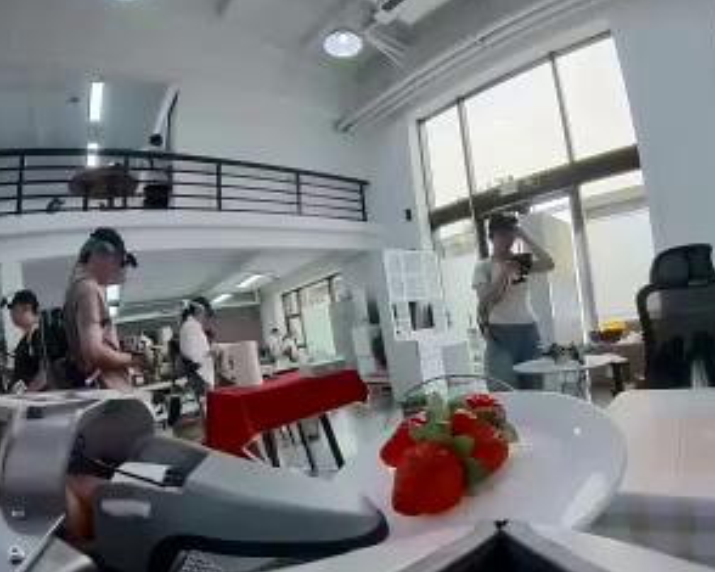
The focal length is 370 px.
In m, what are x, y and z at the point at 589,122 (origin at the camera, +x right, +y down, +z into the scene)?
(2.845, -2.295, 4.039)

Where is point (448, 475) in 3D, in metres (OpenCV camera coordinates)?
(0.034, 0.079, 0.138)

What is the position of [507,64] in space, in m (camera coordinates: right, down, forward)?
(1.934, -3.355, 4.806)

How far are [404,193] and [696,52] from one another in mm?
4585

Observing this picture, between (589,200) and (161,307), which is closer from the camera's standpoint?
(589,200)

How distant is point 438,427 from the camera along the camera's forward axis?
0.157m

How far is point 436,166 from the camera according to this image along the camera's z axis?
6.092 metres

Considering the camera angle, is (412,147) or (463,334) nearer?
(463,334)

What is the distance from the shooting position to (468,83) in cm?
531.8

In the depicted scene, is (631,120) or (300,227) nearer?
(631,120)

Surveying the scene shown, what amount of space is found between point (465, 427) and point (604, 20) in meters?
5.794

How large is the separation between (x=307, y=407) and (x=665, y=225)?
3.859 metres

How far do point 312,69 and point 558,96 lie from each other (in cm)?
428.7

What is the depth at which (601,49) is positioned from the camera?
386.5 cm

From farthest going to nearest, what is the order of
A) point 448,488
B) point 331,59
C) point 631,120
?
point 331,59 → point 631,120 → point 448,488

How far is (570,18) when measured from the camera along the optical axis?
12.885 feet

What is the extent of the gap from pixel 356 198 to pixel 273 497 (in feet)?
22.354

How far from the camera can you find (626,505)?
38.2 centimetres

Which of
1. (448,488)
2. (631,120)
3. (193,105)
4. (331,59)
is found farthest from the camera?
(331,59)

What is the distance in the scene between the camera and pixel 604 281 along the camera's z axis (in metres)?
3.950

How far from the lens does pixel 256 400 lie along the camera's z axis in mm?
1891

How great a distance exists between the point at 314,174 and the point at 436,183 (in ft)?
6.536

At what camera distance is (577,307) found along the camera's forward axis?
3.664 metres
